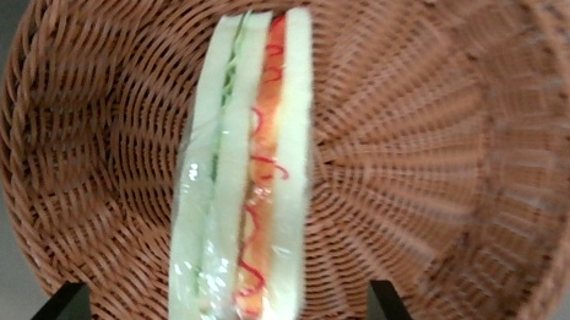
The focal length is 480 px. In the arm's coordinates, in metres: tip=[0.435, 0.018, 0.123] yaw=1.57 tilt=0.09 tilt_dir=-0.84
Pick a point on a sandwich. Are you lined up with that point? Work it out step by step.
Sandwich: pixel (243, 179)
Where the gripper would land: (258, 275)
Gap right in the image ≈ -0.008 m
Gap up in the image ≈ 0.028 m
Image right, in the arm's axes = (cos(yaw), sin(yaw)) = (cos(1.57), sin(1.57)) = (0.001, 1.000)
Image up, in the arm's axes = (-sin(yaw), cos(yaw)) = (-1.000, 0.001)
Move = gap right × image right + gap up × image up = -0.008 × (0.001, 1.000) + 0.028 × (-1.000, 0.001) = (-0.028, -0.008) m
New position = tip + move = (0.435, 0.018) + (-0.028, -0.008) = (0.407, 0.010) m
Length of the move = √((-0.028)² + (-0.008)²) = 0.029 m
Lined up (within 0.02 m)? 0.029 ≥ 0.02, so no
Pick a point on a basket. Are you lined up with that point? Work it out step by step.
Basket: pixel (454, 81)
Where the gripper would land: (258, 275)
Gap right in the image ≈ 0.093 m
Gap up in the image ≈ 0.058 m
Image right, in the arm's axes = (cos(yaw), sin(yaw)) = (cos(1.57), sin(1.57)) = (0.001, 1.000)
Image up, in the arm's axes = (-sin(yaw), cos(yaw)) = (-1.000, 0.001)
Move = gap right × image right + gap up × image up = 0.093 × (0.001, 1.000) + 0.058 × (-1.000, 0.001) = (-0.058, 0.093) m
New position = tip + move = (0.435, 0.018) + (-0.058, 0.093) = (0.377, 0.111) m
Length of the move = √((-0.058)² + 0.093²) = 0.110 m
Lined up (within 0.02 m)? 0.110 ≥ 0.02, so no
